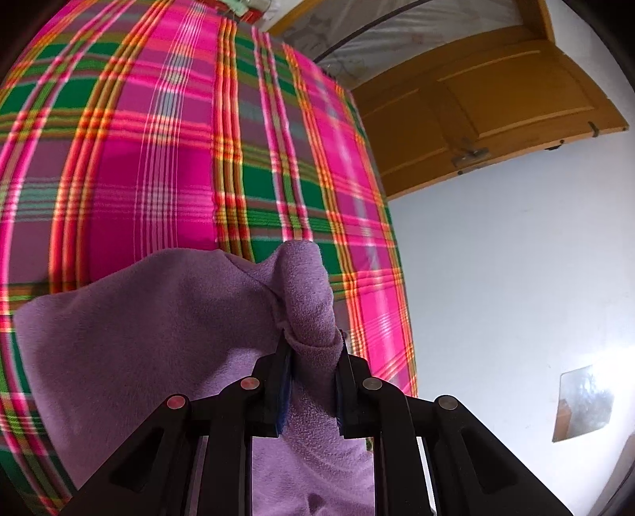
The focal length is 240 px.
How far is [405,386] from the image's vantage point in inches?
13.75

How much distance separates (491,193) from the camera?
0.943 meters

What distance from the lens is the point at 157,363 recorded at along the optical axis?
109 millimetres

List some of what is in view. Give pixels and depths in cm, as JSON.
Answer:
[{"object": "purple garment", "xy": [158, 329], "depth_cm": 11.6}]

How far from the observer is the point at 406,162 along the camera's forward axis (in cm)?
105.8

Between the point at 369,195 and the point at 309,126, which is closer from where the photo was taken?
the point at 309,126

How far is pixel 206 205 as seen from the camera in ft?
0.565

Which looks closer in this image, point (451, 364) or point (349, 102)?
point (349, 102)

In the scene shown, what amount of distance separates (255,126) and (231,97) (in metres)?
0.048

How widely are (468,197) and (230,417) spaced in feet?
4.401

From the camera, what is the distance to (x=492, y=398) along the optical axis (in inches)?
34.60

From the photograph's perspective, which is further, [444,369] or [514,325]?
[444,369]

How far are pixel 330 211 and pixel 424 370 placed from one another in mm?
1205

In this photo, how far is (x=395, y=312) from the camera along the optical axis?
366mm

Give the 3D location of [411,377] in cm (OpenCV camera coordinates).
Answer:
(16.3, 17.9, 36.8)

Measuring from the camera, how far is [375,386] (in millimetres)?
78

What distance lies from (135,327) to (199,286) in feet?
0.155

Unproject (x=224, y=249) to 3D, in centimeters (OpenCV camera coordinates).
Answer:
(-7.0, -1.8, 17.8)
